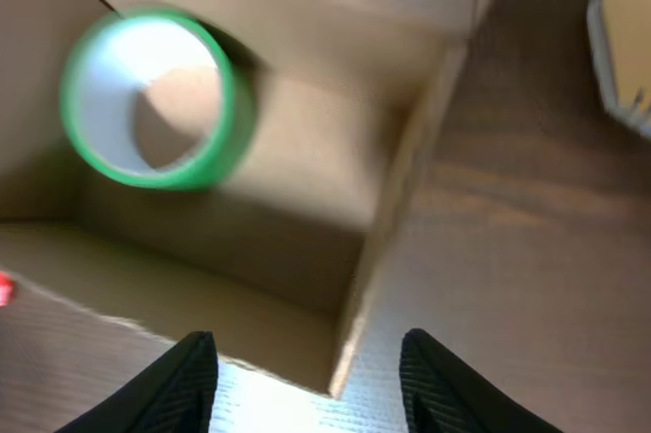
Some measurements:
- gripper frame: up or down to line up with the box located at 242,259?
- Down
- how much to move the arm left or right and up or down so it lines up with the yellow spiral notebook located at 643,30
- Right by 16.5 cm; up by 7.4 cm
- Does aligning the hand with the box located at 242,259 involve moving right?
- No
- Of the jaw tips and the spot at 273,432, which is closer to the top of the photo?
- The jaw tips
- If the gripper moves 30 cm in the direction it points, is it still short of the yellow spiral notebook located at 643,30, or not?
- No
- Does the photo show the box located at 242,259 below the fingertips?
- No
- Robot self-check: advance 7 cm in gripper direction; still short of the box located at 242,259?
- Yes
